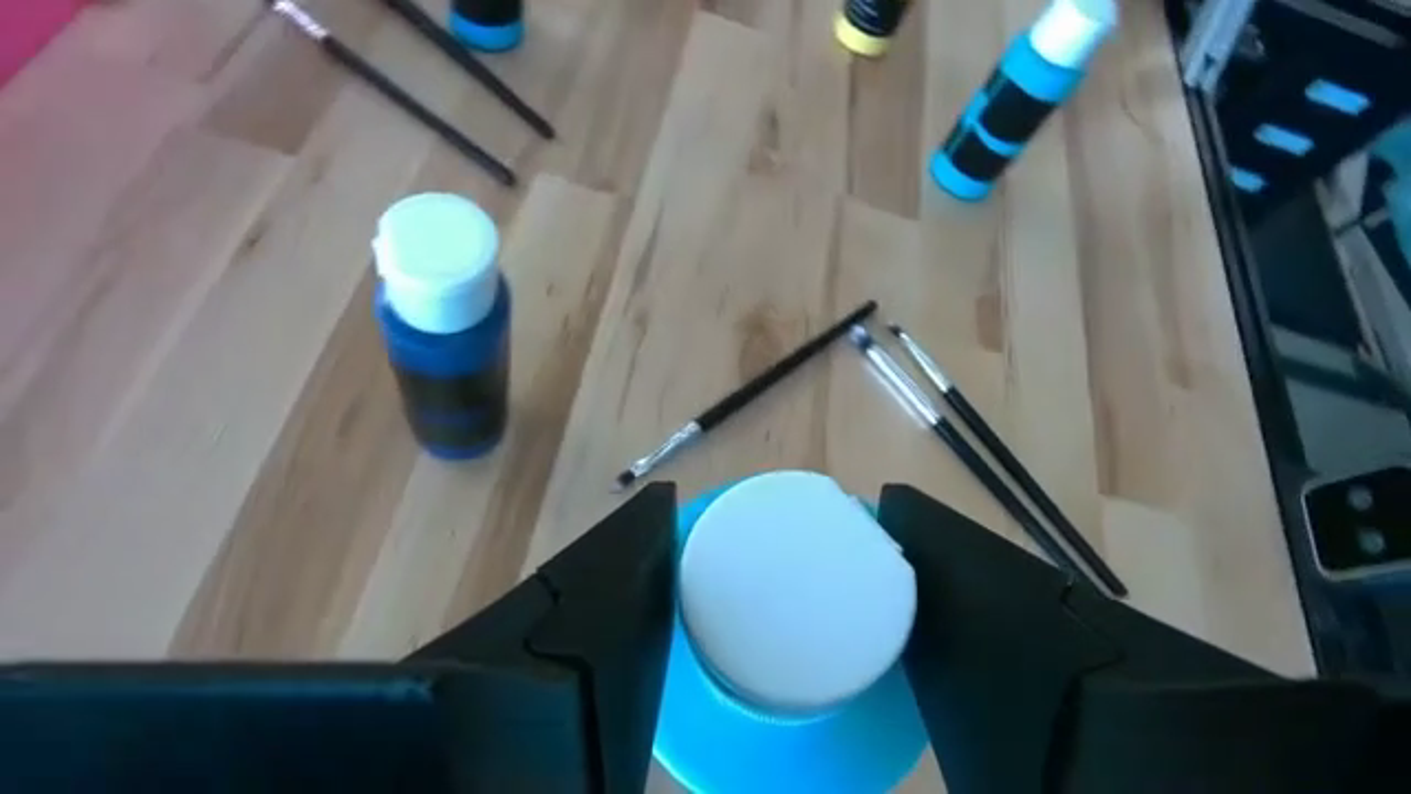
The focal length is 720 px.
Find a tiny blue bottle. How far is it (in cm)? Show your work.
Position in the image: (444, 290)
Edge pixels: (382, 327), (508, 327)
Size in the image = 508 - 382 = 126 px
Actual size ≈ 3.0 cm
Depth = focal length * actual size / size in the image = 720 * 3.0 / 126 = 17.1 cm
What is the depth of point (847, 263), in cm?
32.5
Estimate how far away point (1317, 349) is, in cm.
174.3
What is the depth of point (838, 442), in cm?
28.2
